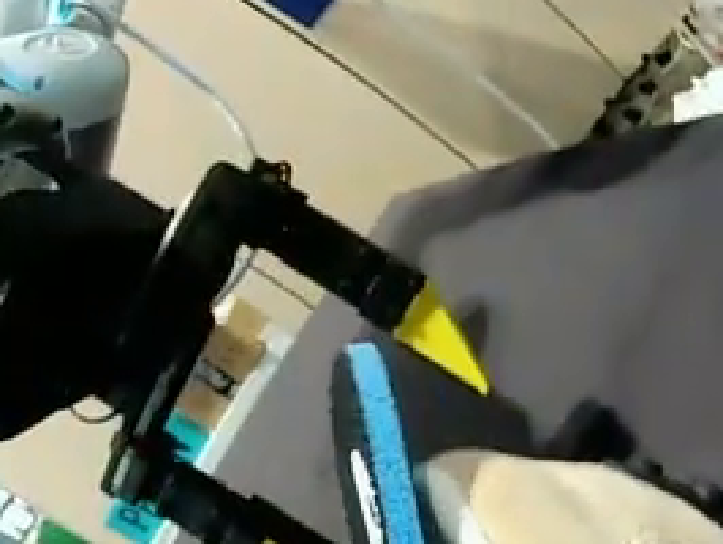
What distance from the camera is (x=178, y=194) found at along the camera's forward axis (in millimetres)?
2075

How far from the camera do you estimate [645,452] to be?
20.1 centimetres

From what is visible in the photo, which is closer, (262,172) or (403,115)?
(262,172)

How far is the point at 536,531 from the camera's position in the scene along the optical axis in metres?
0.09

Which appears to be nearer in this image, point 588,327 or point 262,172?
point 262,172

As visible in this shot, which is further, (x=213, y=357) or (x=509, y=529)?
(x=213, y=357)

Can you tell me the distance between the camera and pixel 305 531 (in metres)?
0.20

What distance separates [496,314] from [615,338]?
133mm

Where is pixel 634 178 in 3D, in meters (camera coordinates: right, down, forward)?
(0.177, -0.070, 0.350)

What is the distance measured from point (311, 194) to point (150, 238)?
1943 mm

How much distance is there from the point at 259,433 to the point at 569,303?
22.45 inches

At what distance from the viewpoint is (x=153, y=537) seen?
148.1 centimetres

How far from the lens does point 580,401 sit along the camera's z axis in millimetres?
259

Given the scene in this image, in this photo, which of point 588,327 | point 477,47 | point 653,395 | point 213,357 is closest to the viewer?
point 653,395

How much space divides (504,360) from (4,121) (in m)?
0.30

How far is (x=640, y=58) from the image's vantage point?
2283 mm

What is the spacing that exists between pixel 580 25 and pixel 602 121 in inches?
17.25

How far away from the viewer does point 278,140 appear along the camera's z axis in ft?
6.66

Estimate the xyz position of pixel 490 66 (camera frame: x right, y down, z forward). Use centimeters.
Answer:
(47.9, -83.7, 215.5)

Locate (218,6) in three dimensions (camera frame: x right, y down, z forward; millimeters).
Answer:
(-528, -987, 1903)

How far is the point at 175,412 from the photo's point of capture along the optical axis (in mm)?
1511

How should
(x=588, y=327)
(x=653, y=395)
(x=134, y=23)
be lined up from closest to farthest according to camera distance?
(x=653, y=395), (x=588, y=327), (x=134, y=23)

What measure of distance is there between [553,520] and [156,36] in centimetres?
217.8
